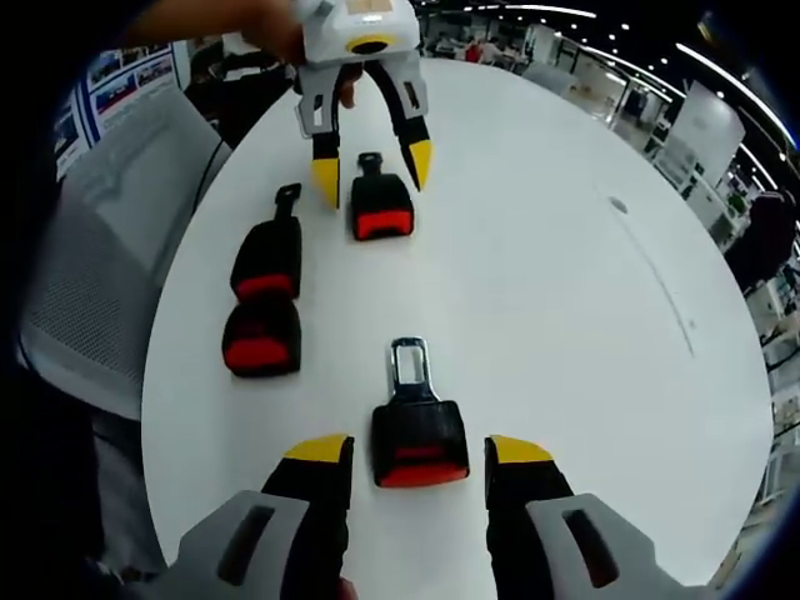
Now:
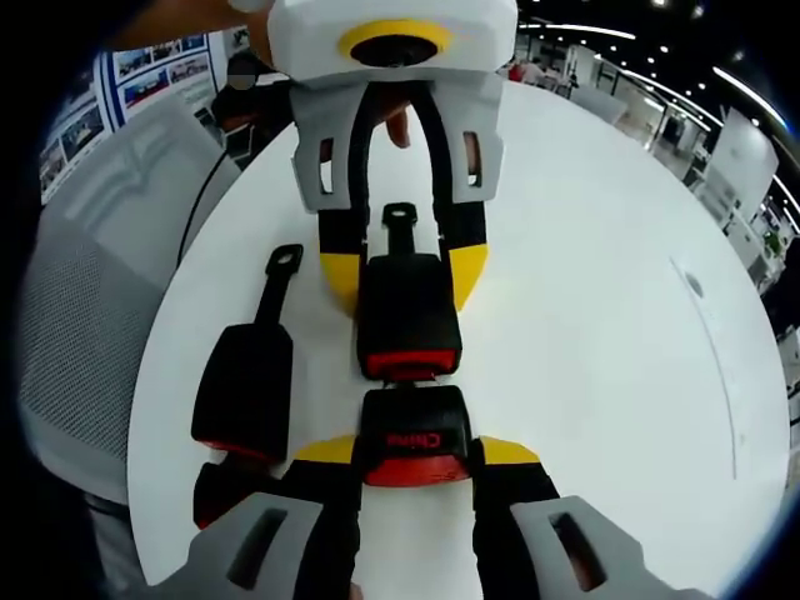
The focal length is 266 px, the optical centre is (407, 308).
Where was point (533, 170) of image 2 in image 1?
[472, 129]
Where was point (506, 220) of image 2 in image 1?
[448, 159]
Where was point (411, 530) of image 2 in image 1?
[397, 340]
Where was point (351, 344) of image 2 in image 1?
[343, 230]
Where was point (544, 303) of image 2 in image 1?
[476, 203]
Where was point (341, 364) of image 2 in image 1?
[337, 241]
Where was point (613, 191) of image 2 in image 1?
[545, 142]
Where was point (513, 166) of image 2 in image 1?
[455, 127]
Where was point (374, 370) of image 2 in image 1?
[360, 232]
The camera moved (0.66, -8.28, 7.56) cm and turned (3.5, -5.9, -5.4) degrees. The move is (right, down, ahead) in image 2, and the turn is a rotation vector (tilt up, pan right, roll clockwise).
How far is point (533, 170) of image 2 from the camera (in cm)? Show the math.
In image 1: (472, 129)
Lens distortion: too large to triangulate
Estimated depth ≈ 29.6 cm
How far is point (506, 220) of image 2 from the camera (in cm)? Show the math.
In image 1: (448, 159)
Lens distortion: too large to triangulate
Estimated depth ≈ 22.9 cm
